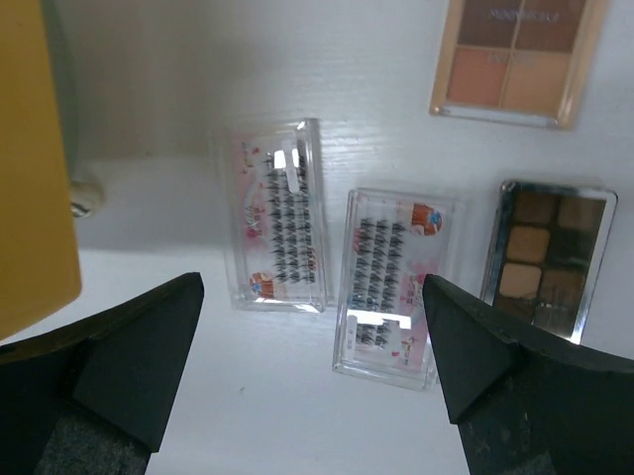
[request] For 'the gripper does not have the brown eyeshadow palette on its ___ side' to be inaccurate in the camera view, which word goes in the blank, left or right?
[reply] Right
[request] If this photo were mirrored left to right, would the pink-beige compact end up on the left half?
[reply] Yes
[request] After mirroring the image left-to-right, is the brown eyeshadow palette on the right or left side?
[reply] Left
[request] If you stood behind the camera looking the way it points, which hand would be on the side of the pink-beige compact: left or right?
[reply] Right
